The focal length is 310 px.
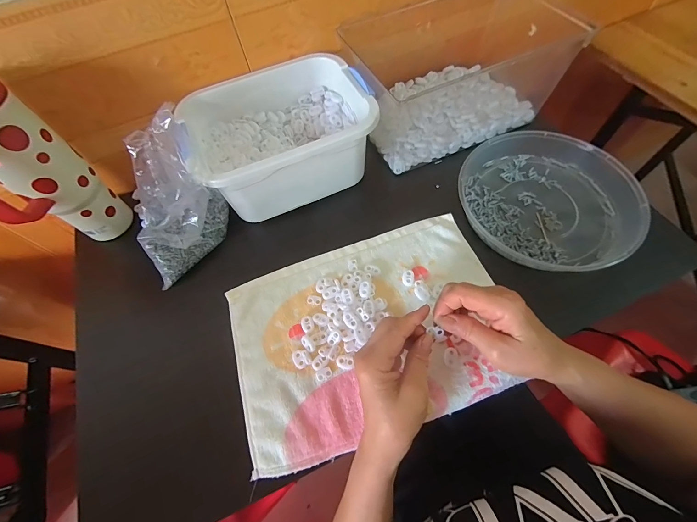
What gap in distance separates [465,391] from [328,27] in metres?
0.539

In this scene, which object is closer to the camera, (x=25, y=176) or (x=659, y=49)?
(x=25, y=176)

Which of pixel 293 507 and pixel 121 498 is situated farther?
pixel 293 507

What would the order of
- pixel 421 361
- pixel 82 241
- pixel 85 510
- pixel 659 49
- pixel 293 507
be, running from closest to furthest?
pixel 421 361 → pixel 85 510 → pixel 82 241 → pixel 659 49 → pixel 293 507

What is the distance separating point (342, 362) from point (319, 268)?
5.18 inches

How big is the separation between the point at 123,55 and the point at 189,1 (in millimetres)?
109

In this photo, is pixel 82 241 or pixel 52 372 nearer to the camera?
pixel 82 241

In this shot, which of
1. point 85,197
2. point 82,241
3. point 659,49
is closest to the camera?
point 85,197

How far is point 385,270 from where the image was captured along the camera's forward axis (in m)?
0.416

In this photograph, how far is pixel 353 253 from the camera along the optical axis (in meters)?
0.433

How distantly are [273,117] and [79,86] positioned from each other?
0.818 feet

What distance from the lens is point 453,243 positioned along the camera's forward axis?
42.7 cm

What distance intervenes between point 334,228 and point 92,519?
0.457 metres

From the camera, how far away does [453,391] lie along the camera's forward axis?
1.119 feet

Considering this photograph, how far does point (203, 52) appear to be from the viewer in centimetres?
41.4

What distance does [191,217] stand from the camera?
380 mm

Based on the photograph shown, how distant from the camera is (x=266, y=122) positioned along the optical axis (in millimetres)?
491

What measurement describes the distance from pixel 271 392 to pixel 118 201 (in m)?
0.382

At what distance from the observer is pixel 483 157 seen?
480 mm

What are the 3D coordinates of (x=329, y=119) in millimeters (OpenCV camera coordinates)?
(-29, -218, 474)

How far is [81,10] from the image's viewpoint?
338mm

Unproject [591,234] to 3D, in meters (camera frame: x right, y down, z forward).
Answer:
(0.338, -0.037, 0.426)

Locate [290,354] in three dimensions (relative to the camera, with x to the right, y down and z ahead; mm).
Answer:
(-71, 114, 373)
